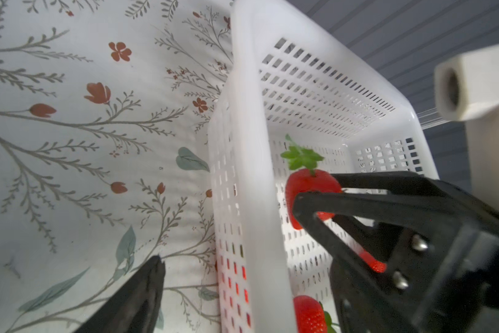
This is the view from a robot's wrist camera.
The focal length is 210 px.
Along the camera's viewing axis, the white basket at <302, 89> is 20 centimeters out.
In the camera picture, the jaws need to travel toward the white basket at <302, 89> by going up.
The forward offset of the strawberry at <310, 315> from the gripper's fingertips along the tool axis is 3 centimeters.
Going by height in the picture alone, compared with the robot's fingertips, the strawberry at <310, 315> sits lower.
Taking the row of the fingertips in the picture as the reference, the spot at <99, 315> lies below it.
